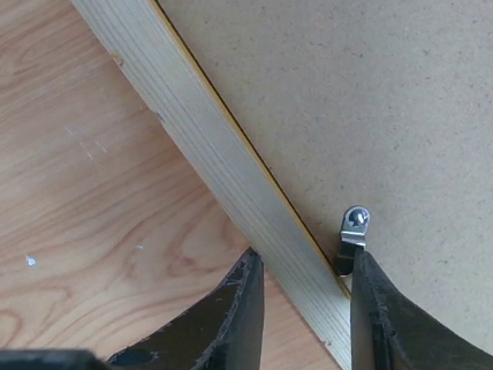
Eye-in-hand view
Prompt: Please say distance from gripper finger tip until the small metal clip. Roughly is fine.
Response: 2cm

